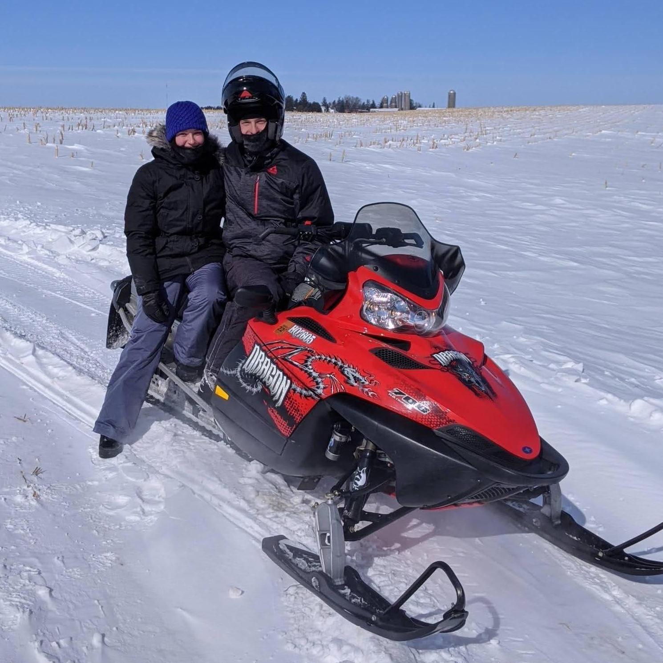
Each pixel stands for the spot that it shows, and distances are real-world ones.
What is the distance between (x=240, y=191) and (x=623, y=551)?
2510mm

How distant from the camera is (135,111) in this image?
3666 centimetres

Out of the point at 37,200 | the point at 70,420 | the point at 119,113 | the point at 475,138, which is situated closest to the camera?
the point at 70,420

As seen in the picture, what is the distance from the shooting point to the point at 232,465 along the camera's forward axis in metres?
3.43

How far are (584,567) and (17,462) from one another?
106 inches

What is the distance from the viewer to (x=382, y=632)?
2246mm

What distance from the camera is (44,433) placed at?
11.9 ft

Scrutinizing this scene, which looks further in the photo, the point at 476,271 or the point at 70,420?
the point at 476,271

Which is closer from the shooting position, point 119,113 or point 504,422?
point 504,422

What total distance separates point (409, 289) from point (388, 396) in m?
0.46

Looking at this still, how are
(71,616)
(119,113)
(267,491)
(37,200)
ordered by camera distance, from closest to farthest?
(71,616), (267,491), (37,200), (119,113)

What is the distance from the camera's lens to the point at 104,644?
2.25 m

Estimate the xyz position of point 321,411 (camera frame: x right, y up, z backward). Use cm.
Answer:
(-4, -33, -275)

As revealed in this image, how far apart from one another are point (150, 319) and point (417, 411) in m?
1.73

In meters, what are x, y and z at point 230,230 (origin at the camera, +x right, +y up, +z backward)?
(-0.55, 0.55, -3.63)

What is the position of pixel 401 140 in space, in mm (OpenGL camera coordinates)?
(2031, 5562, -19500)

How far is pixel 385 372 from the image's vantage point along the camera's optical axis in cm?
256

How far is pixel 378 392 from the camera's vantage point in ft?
8.32

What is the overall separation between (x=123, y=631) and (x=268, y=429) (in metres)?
1.00

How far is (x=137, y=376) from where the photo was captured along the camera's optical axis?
364cm

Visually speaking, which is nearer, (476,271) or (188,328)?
(188,328)

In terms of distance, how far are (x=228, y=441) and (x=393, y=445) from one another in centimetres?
139

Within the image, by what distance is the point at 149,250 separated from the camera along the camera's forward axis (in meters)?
3.52
